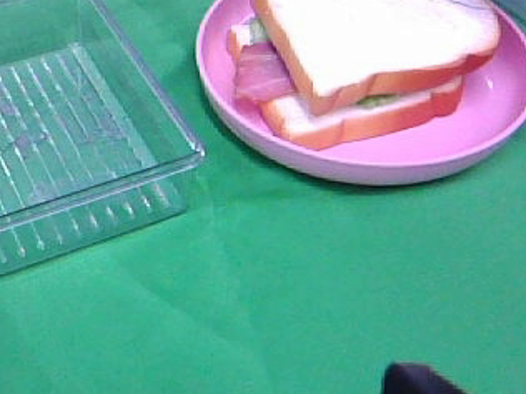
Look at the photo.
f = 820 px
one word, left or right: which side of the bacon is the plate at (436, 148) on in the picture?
right
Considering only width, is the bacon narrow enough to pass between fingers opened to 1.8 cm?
no
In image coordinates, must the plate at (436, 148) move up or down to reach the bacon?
up
